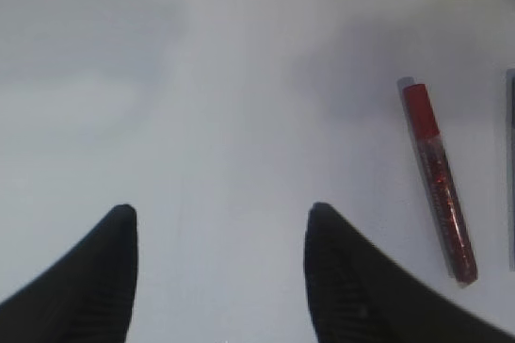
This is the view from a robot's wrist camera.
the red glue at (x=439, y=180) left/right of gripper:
Right.
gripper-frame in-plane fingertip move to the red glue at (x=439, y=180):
13 centimetres right, then 7 centimetres down.
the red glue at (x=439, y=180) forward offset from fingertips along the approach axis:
15 centimetres.
